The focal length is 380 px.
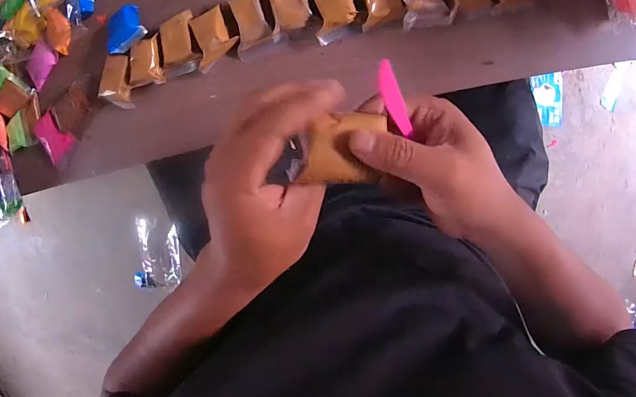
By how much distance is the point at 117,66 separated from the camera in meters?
0.371

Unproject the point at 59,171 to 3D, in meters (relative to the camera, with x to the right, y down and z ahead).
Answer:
(-0.353, -0.032, 0.434)

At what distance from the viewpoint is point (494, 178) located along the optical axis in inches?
9.17

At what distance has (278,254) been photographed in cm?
24.0

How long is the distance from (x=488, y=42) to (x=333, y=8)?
0.167m

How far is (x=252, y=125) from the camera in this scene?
0.691 ft

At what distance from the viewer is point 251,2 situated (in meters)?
0.339

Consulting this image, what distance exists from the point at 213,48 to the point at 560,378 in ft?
1.386

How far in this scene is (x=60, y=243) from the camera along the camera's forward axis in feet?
4.042

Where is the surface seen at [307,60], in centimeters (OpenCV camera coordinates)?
(-0.8, -13.9, 36.6)

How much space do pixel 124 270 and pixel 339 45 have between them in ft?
3.880

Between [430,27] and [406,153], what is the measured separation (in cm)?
20.0

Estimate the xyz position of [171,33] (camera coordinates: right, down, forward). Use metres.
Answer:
(-0.153, -0.175, 0.353)

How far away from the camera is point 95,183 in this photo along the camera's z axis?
1140 millimetres

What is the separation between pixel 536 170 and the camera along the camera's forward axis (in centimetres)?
43.4

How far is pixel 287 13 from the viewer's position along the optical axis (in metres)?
0.336
